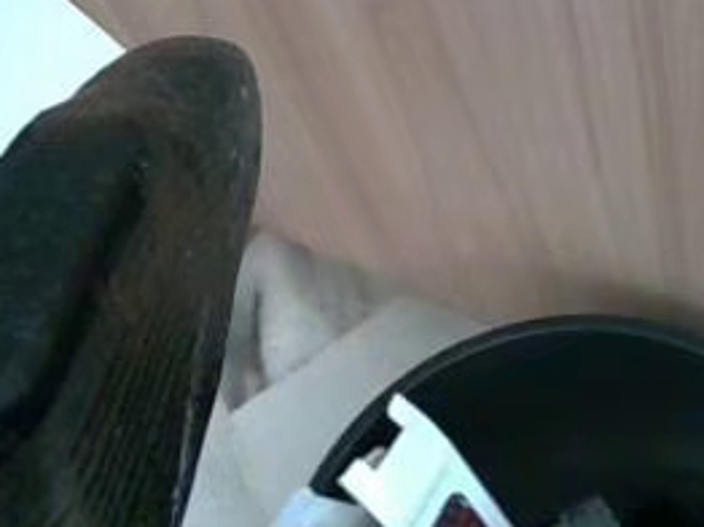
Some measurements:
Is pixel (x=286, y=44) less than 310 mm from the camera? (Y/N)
N
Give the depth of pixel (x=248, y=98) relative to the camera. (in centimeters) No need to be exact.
Approximately 10 cm
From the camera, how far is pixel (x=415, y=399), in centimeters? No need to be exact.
Approximately 56 cm
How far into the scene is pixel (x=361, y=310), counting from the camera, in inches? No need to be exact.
Approximately 36 in
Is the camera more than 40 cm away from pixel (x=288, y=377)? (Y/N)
Y
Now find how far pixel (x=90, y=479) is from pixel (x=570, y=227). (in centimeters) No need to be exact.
Approximately 51 cm
